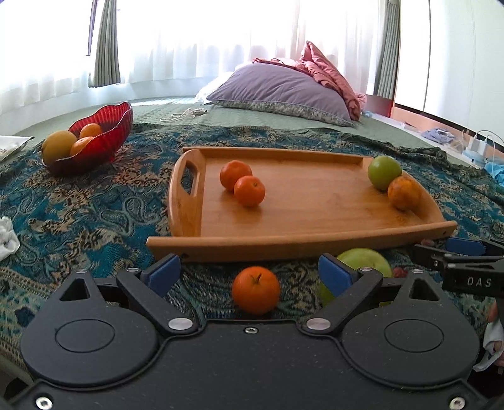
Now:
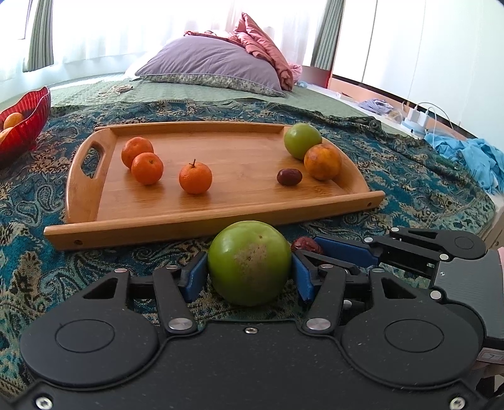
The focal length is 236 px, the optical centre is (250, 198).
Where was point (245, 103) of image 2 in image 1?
[321, 133]
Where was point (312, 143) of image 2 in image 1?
[394, 175]
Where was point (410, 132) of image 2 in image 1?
[471, 162]
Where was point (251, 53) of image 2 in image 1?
[320, 82]
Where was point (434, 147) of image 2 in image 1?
[493, 177]
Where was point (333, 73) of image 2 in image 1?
[395, 101]
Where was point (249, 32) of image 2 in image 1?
[316, 60]
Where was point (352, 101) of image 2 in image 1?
[416, 130]
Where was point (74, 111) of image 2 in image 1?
[151, 129]
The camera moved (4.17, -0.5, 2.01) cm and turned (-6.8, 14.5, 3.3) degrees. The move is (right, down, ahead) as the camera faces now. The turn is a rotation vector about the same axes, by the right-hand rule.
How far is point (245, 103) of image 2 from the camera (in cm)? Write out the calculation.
In image 1: (321, 133)
Lens distortion: too large to triangulate
Depth: about 66.9 cm
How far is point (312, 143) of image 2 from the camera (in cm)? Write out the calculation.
In image 1: (394, 175)
Lens distortion: too large to triangulate
Depth: about 33.1 cm
